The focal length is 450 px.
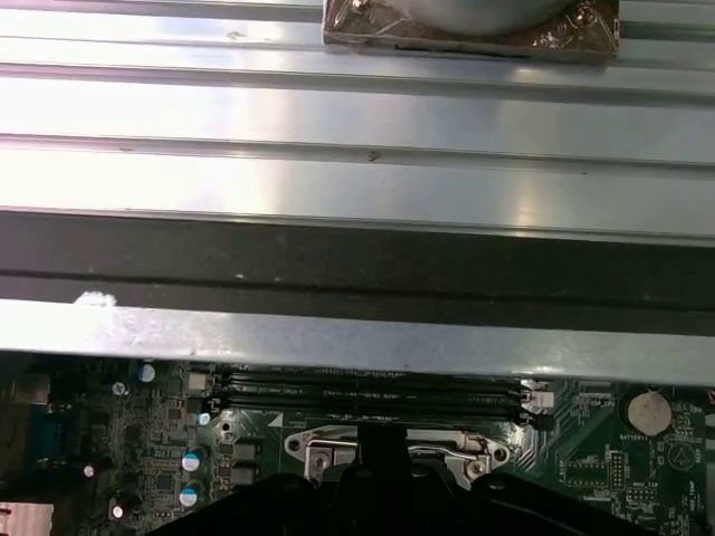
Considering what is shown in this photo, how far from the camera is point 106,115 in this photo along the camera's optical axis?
23.9 cm

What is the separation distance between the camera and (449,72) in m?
0.243

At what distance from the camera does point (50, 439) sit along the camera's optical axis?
0.638 feet

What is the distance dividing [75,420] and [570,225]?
264 mm

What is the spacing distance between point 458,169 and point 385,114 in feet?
0.163

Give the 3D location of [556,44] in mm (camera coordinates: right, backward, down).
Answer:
(108, -235, -122)

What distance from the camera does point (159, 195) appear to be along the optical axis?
0.777ft

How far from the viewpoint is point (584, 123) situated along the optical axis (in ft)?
0.795

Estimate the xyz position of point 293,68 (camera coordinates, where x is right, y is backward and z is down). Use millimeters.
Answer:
(-34, -242, -112)

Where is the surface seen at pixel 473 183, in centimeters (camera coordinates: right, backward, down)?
(6.4, -24.1, -4.9)

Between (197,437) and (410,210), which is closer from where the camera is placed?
(197,437)

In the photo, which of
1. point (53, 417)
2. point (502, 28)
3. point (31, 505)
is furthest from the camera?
point (502, 28)

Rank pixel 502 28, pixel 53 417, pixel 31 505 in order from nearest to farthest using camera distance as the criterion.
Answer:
pixel 31 505, pixel 53 417, pixel 502 28

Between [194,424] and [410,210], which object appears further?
[410,210]

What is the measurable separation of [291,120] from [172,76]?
0.070 metres

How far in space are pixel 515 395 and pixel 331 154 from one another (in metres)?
0.154

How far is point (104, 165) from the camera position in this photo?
23.7cm

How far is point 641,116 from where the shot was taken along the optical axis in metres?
0.242

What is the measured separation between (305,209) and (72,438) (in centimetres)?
15.5

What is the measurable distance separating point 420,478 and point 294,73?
8.46 inches

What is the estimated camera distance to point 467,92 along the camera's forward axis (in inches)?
9.58

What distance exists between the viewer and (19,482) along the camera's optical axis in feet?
0.601

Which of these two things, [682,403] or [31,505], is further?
[682,403]
